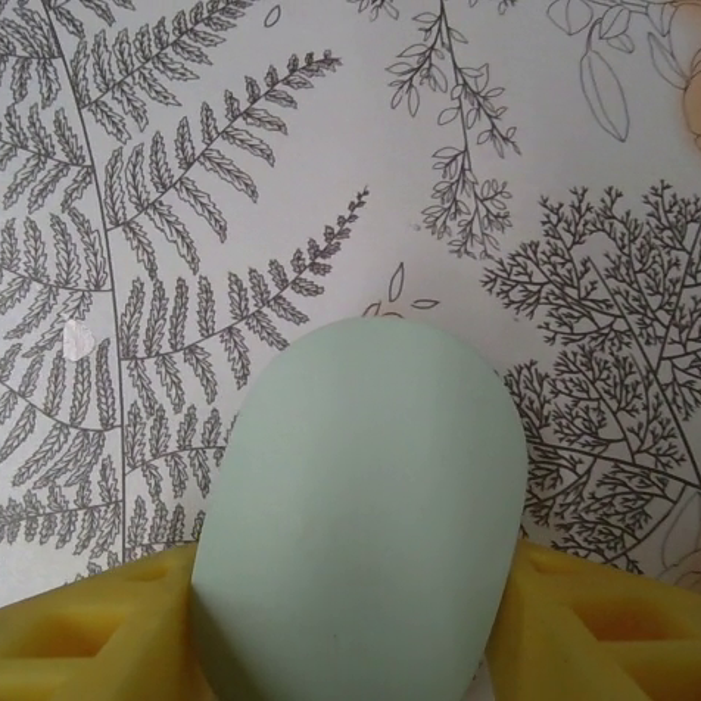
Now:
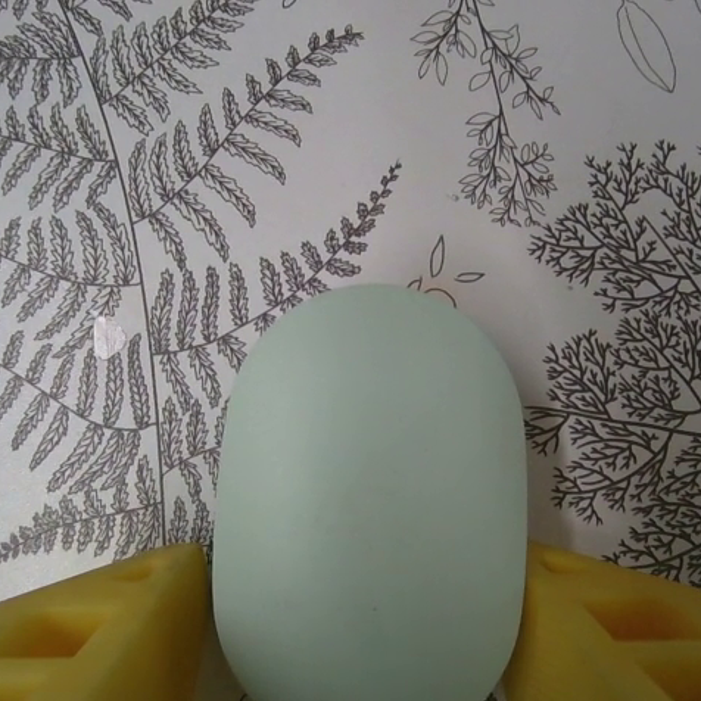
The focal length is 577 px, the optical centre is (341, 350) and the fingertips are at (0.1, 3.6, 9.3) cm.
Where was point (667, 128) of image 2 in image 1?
[617, 176]
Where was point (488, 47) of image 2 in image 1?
[458, 84]
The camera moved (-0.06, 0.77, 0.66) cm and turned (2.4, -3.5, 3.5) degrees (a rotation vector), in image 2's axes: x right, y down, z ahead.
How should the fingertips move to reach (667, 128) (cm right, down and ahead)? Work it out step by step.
In image 1: (617, 176)
Lens distortion: small
Without the rotation = (617, 176) rotated by (-2.4, 3.5, -3.5) degrees = (647, 179)
Disparity in y = 179 - 128 = 51 px
Pixels from centre = 179 - 350 = -171 px
Depth = (focal length * move down - pixels from centre * move ahead) / disparity = (577 * 0.77 - (-171) * 0.66) / 51 = (444.29 - (-112.86)) / 51 = 557.15 / 51 = 10.9 cm
Right of the camera = (x - centre x) * depth / focal length = (667 - 341) * 10.9 / 577 = 6.2 cm
Down from the camera = (y - centre y) * depth / focal length = (128 - 350) * 10.9 / 577 = -4.2 cm
From the fingertips = (right, down, depth) - fingertips = (6.2, -4.2, 10.9) - (0.1, 3.6, 9.3) = (6.1, -7.8, 1.6) cm
Between the fingers? no
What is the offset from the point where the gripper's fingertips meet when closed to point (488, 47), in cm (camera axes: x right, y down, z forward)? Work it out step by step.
In image 1: (458, 84)
Lens distortion: small
Without the rotation = (458, 84) rotated by (-2.4, 3.5, -3.5) degrees = (477, 102)
Disparity in y = 102 - 47 = 55 px
Pixels from centre = 102 - 350 = -248 px
Depth = (focal length * move down - pixels from centre * move ahead) / disparity = (577 * 0.77 - (-248) * 0.66) / 55 = (444.29 - (-163.68)) / 55 = 607.97 / 55 = 11.1 cm
Right of the camera = (x - centre x) * depth / focal length = (488 - 341) * 11.1 / 577 = 2.8 cm
Down from the camera = (y - centre y) * depth / focal length = (47 - 350) * 11.1 / 577 = -5.8 cm
From the fingertips = (right, down, depth) - fingertips = (2.8, -5.8, 11.1) - (0.1, 3.6, 9.3) = (2.7, -9.4, 1.8) cm
Between the fingers? no
